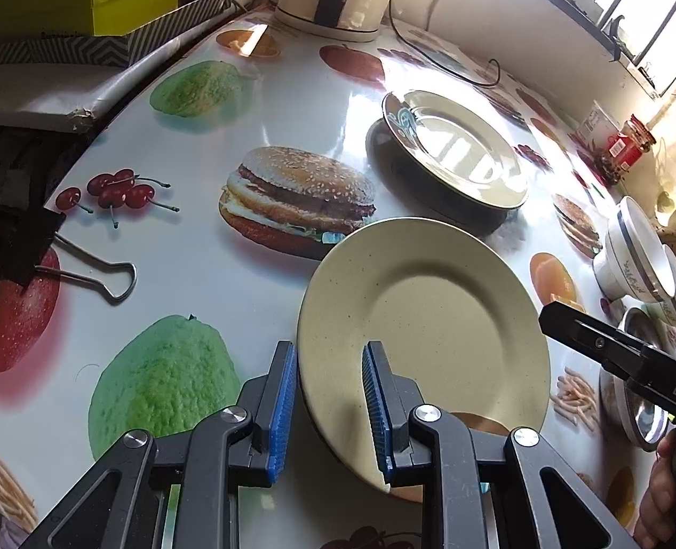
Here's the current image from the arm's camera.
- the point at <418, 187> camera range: 23 centimetres
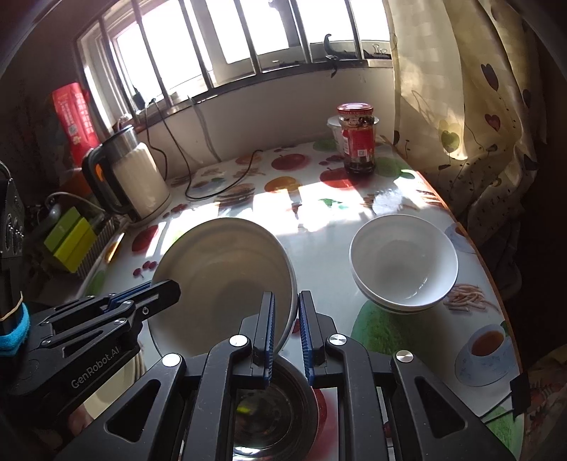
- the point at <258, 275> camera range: 16 centimetres
